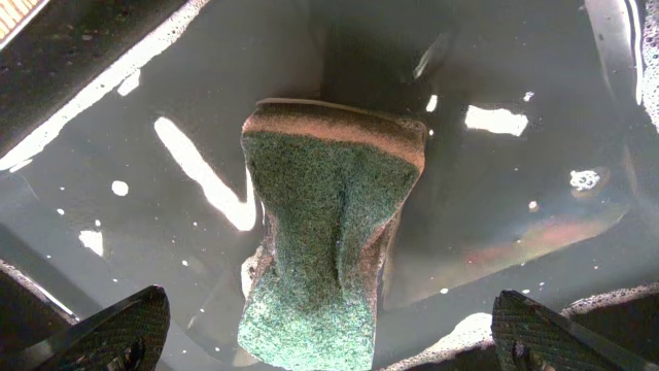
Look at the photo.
In the image from the wrist camera, what shift lines the gripper up on the sponge near x=330, y=217 (inches)? Answer: right by 0.0 inches; up by 0.9 inches
Along the direction of approach, how far does the sponge near x=330, y=217 lie ahead of the tips (inches)? Answer: 0.4 inches
